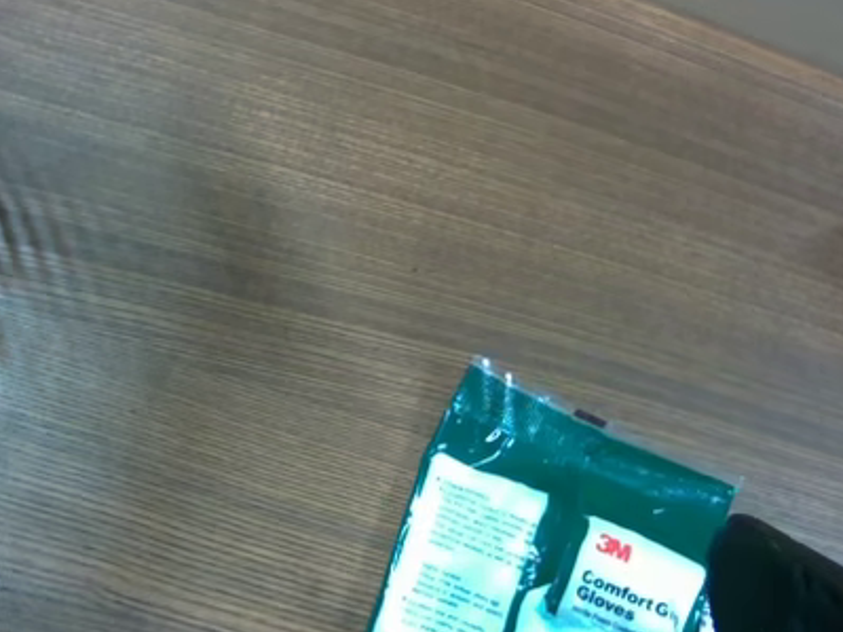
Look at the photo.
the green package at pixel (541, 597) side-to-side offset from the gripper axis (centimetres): right by 8
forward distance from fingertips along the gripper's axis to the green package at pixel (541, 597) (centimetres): 13
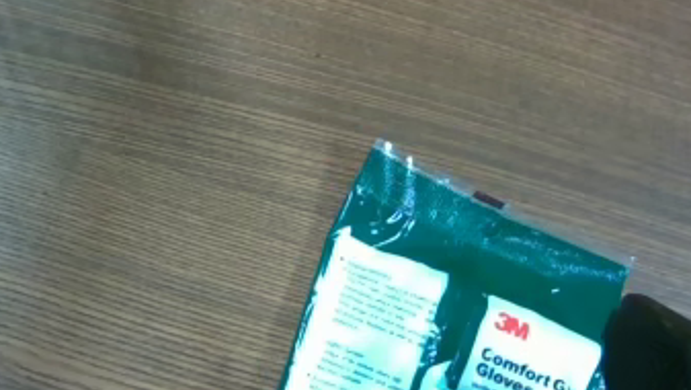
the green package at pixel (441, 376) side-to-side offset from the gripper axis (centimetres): right by 8
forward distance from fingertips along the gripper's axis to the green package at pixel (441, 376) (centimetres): 13
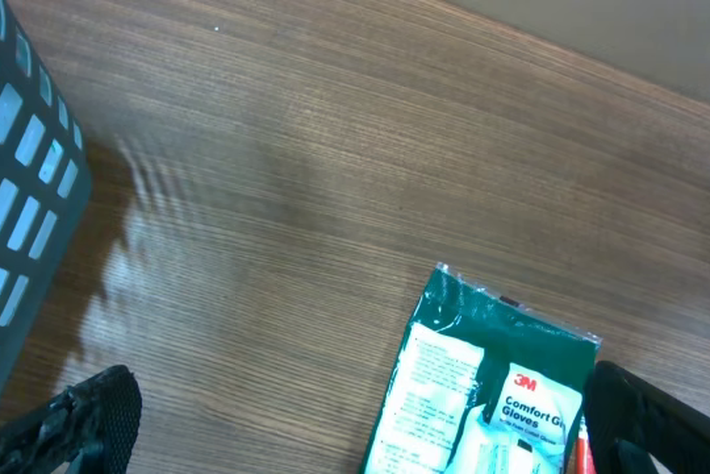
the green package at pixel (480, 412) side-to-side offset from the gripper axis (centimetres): right by 8
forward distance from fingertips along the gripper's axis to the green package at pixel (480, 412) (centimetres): 13
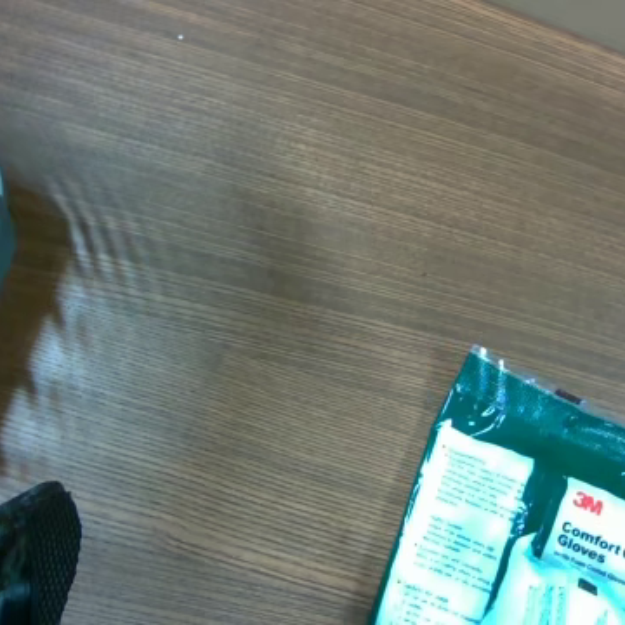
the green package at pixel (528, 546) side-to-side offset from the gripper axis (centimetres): right by 8
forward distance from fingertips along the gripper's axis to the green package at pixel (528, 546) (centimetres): 13
